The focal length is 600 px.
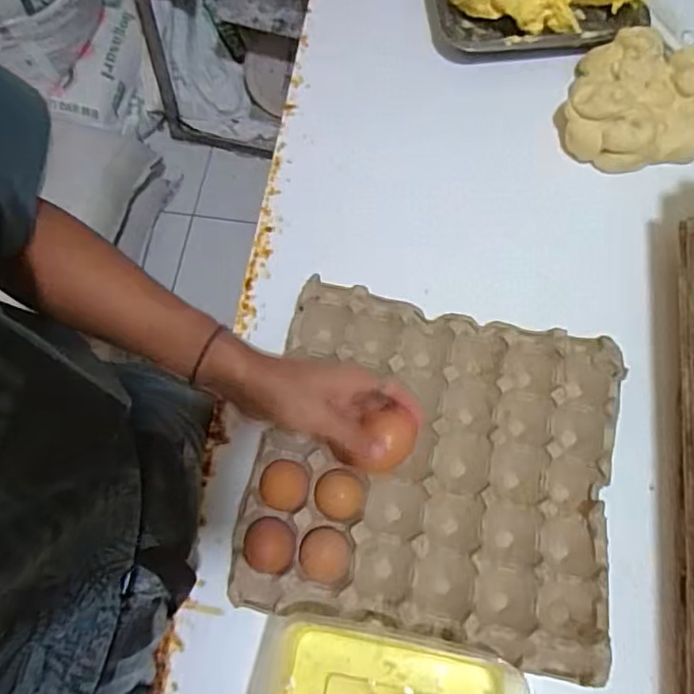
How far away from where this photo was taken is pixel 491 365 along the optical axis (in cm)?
58.9

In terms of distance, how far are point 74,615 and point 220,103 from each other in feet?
5.07

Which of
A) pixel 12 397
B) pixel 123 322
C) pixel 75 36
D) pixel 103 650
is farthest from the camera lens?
pixel 75 36

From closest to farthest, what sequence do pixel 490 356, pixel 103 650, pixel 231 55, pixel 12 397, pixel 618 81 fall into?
pixel 12 397 < pixel 103 650 < pixel 490 356 < pixel 618 81 < pixel 231 55

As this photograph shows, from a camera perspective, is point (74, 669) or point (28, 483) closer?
point (28, 483)

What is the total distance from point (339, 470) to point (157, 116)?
1414mm

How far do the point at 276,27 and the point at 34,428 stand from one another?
133.4 cm

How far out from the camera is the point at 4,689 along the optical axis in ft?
1.02

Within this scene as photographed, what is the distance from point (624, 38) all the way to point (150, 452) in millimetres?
674

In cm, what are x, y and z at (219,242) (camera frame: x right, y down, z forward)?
(-33.4, -27.3, 157.1)

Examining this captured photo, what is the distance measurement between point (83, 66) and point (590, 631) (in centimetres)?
159.8

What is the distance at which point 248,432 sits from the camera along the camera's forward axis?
1.917 ft

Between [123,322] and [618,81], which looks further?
[618,81]

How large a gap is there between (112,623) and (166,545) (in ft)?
0.25

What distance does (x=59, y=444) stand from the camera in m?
0.32

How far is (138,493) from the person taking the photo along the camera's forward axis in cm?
41.2

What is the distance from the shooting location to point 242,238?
1573 mm

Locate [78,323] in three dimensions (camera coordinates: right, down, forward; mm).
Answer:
(-194, -17, 439)

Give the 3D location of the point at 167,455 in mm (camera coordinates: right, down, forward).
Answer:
(-142, 85, 486)

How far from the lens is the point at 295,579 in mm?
504

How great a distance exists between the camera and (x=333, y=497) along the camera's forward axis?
0.52 meters

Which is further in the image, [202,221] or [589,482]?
[202,221]

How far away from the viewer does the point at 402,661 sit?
517mm
